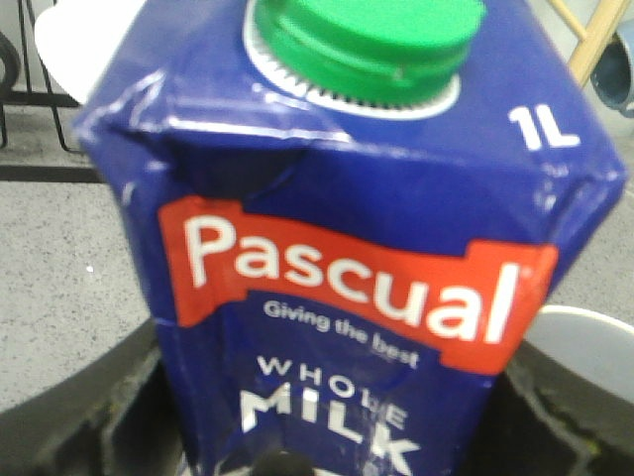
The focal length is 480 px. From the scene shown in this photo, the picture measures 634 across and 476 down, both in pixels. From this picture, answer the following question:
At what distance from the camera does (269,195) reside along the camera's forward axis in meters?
0.057

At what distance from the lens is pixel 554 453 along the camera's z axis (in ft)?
0.220

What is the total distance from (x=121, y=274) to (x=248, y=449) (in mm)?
235

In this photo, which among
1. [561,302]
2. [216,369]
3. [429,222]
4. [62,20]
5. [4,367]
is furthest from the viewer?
[561,302]

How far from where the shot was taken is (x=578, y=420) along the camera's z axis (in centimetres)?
6.6

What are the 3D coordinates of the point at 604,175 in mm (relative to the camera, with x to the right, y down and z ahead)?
(34, -5, 57)

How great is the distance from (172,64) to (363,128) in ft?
0.081

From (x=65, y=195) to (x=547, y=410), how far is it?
0.354 m

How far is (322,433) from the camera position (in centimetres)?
8.5

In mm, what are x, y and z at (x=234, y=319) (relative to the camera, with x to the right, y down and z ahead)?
(-12, 15, 71)

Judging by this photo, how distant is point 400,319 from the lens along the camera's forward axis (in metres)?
0.066

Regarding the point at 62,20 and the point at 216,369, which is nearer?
the point at 216,369

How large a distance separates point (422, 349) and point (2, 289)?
0.924 feet

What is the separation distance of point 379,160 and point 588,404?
49mm

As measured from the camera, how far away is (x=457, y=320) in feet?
0.211

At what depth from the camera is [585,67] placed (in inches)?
15.94

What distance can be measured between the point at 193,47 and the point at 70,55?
0.932 feet

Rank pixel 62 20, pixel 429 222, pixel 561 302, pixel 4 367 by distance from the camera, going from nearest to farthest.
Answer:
pixel 429 222, pixel 4 367, pixel 62 20, pixel 561 302

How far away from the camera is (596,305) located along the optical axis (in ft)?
1.160

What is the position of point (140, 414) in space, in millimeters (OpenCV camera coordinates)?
(-28, 31, 77)

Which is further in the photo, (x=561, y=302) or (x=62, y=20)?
(x=561, y=302)

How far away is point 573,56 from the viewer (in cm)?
41.1

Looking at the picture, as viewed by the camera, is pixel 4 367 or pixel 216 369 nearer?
pixel 216 369
